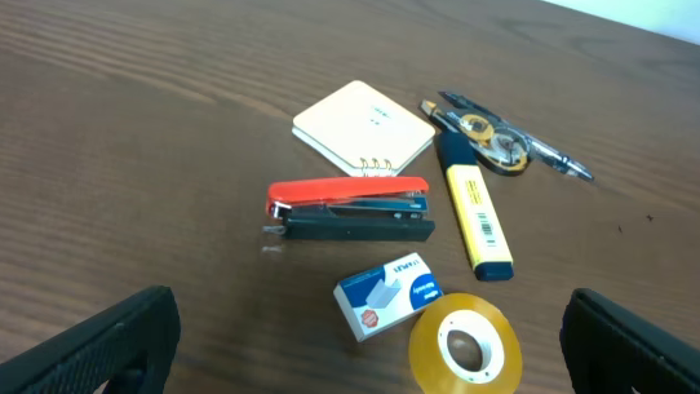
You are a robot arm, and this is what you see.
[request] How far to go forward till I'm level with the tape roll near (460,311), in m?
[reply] Approx. 0.093 metres
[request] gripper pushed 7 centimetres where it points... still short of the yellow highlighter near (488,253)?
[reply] Yes
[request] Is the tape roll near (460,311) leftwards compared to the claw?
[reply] No
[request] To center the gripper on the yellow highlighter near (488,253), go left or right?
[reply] Right
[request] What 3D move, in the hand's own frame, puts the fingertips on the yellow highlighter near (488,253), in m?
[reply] Right by 0.074 metres, down by 0.090 metres and forward by 0.134 metres
